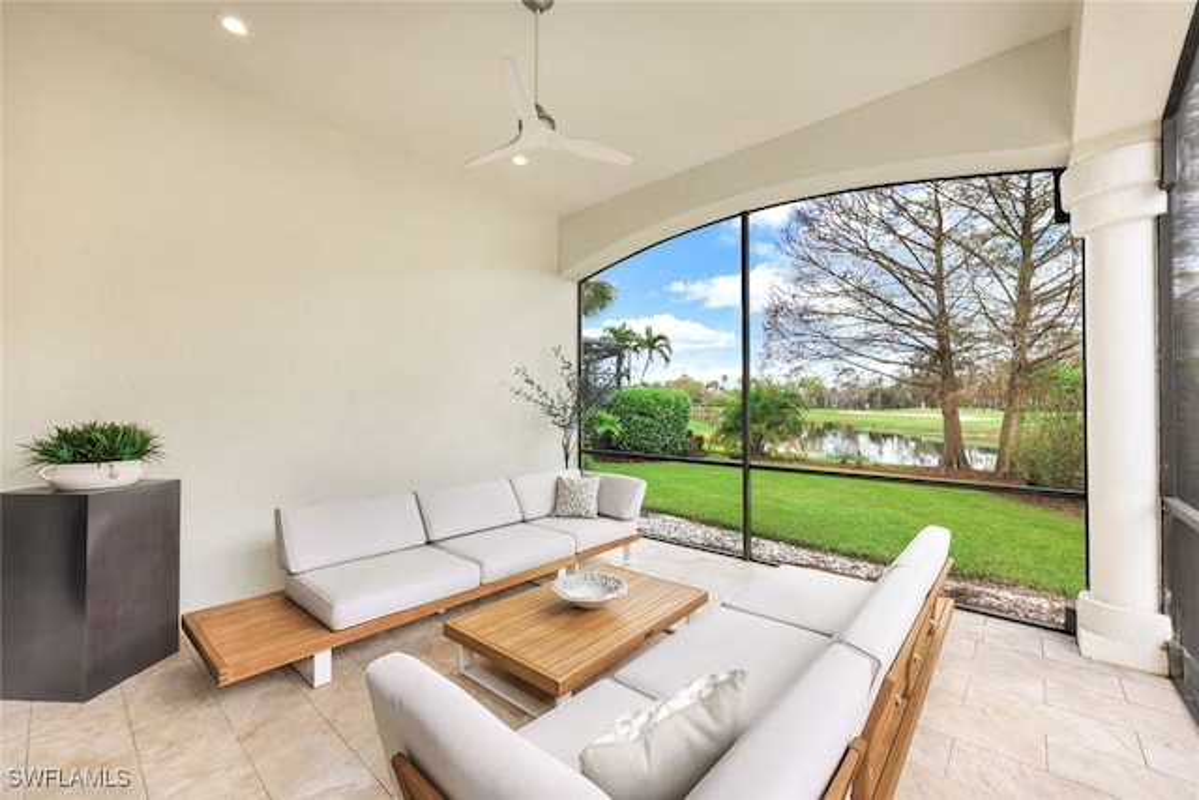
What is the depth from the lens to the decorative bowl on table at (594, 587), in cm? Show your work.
Edges: (551, 589), (627, 589)
Physical size across the view ≈ 40.1 cm
Size in pixels = 627 − 551 = 76 px
Focal length ≈ 480 px
Distance = focal length × physical size / size in pixels = 480 × 40.1 / 76 = 253.3 cm
